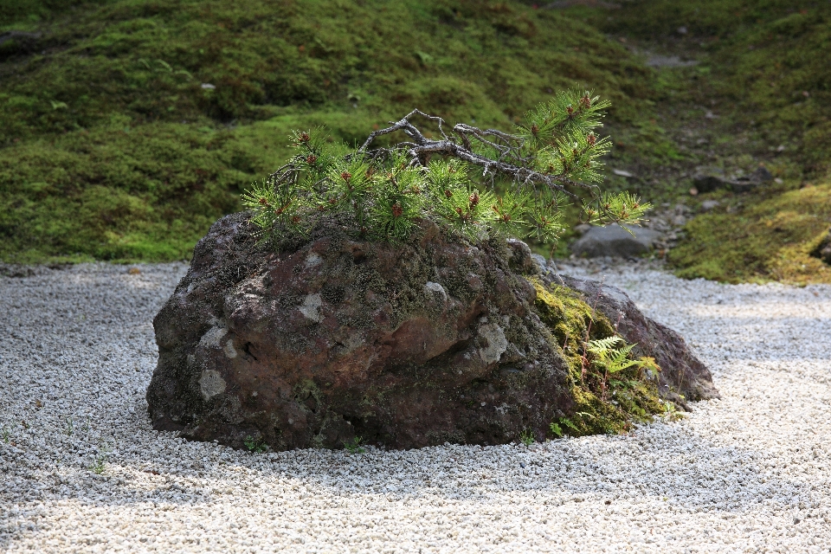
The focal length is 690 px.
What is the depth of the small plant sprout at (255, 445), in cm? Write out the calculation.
Endpoints: (244, 445), (267, 445)
Physical size ≈ 15.0 cm
Size in the image = 267 - 244 = 23 px
Depth = focal length × physical size / size in the image = 690 × 15.0 / 23 = 450.0 cm
